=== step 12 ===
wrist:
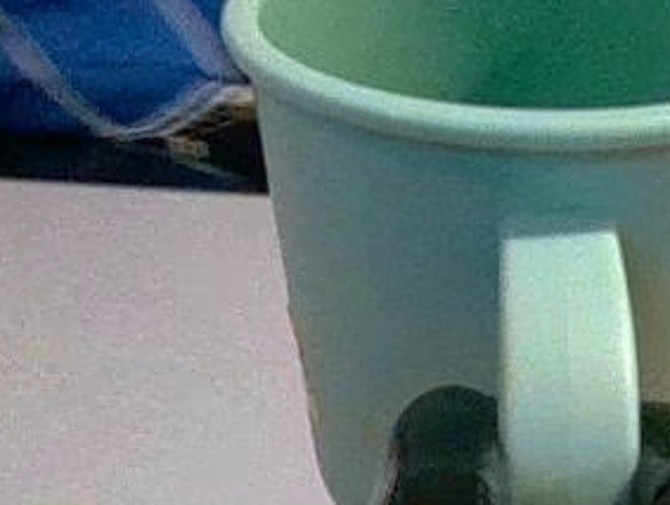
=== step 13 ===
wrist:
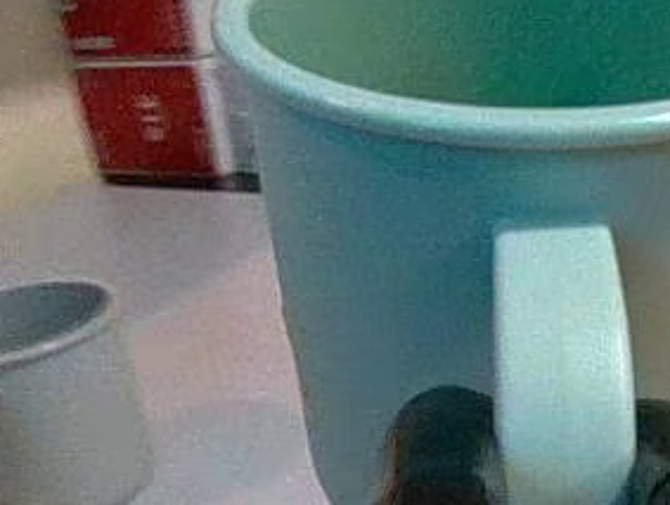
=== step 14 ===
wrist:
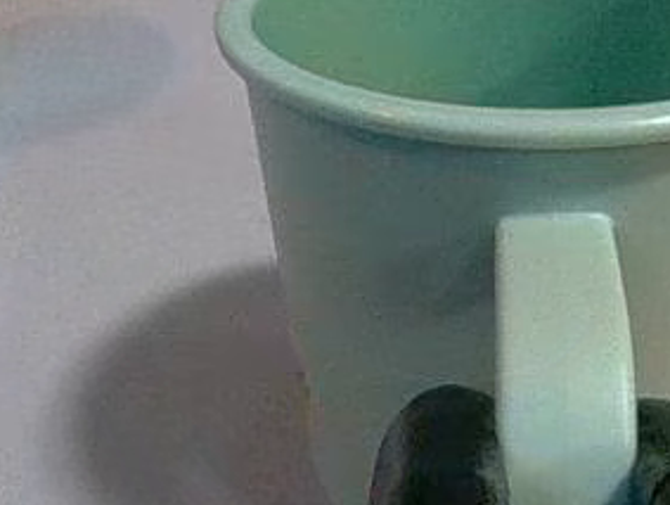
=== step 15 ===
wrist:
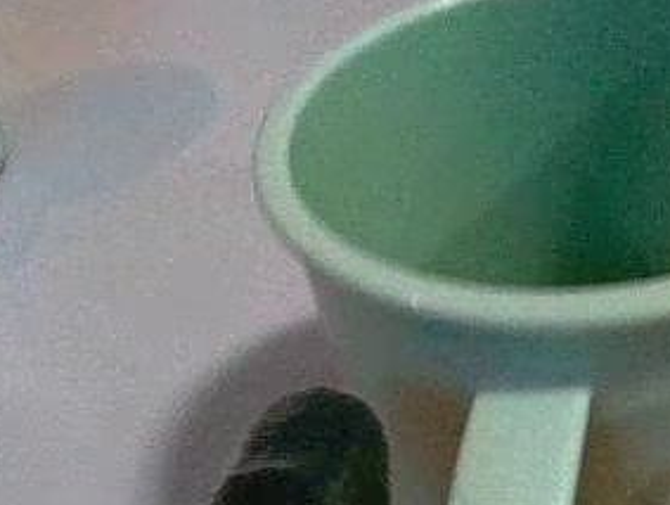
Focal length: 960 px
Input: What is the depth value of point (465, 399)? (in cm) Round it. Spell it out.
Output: eleven centimetres
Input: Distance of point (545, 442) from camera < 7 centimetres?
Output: no
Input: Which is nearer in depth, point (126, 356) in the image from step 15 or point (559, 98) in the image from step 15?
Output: point (559, 98) in the image from step 15
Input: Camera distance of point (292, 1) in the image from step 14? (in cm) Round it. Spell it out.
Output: sixteen centimetres
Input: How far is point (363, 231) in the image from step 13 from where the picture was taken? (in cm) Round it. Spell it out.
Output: eleven centimetres
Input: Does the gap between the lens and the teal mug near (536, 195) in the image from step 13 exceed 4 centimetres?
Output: yes
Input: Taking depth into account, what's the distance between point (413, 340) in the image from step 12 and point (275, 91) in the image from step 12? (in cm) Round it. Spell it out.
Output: three centimetres
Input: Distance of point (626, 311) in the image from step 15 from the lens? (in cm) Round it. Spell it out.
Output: nine centimetres
